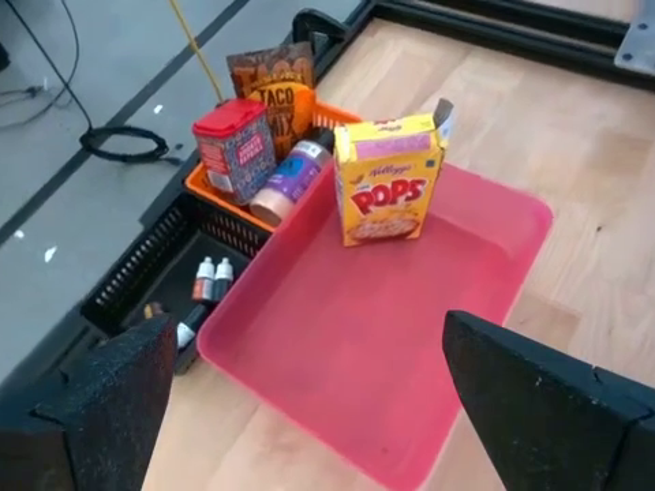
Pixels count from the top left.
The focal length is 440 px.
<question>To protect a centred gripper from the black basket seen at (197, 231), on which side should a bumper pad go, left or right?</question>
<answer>left</answer>
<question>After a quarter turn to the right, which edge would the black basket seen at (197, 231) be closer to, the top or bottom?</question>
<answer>top</answer>
